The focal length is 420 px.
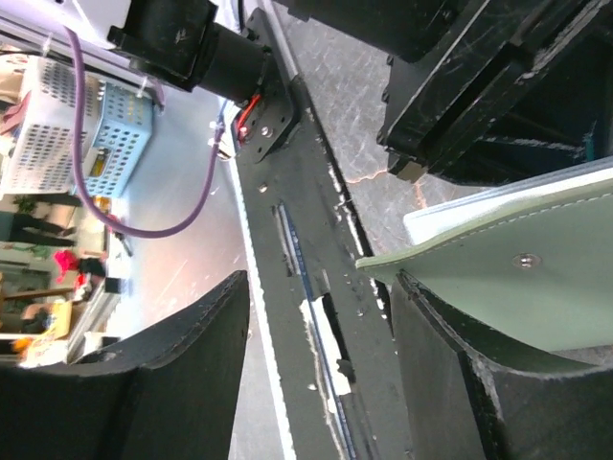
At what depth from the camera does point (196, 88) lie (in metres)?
0.600

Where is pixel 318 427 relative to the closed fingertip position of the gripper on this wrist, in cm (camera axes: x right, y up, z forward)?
(0.3, -11.5, 12.6)

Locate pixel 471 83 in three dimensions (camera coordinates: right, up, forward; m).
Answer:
(0.044, 0.039, 0.109)

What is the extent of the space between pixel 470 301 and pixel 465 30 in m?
0.090

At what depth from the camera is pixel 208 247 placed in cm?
46.6

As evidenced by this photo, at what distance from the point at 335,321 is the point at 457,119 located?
0.192m

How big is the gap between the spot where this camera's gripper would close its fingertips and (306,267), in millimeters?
173

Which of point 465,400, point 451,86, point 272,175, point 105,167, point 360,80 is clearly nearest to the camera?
point 465,400

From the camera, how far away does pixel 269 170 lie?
38.9 centimetres

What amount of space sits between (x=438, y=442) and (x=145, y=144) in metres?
0.756

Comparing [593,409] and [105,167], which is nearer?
[593,409]

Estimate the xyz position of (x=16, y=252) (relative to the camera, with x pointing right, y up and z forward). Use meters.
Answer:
(-2.634, -0.205, 3.859)

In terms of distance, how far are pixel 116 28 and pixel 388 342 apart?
1.008 ft

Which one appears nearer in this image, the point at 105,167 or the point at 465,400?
the point at 465,400

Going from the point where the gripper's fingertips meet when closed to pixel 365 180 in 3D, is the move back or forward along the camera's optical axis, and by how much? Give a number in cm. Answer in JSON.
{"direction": "forward", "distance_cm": 14.0}

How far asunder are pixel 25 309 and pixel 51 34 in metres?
3.869

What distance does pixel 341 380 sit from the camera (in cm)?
26.8

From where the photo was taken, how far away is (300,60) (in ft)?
1.283

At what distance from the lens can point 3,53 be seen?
0.640 meters

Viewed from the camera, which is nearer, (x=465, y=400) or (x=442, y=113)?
(x=465, y=400)

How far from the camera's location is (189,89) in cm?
39.1

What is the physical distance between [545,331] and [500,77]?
101 mm

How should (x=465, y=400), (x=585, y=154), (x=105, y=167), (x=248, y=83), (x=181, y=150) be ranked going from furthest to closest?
(x=105, y=167) > (x=181, y=150) > (x=248, y=83) > (x=585, y=154) > (x=465, y=400)

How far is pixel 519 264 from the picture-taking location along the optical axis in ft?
0.395

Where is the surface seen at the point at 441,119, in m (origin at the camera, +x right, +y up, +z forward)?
(0.040, 0.033, 0.120)

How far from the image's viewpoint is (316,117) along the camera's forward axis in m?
0.353

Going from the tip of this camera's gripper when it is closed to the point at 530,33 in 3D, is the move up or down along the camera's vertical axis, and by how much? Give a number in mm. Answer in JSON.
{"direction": "up", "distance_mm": 64}
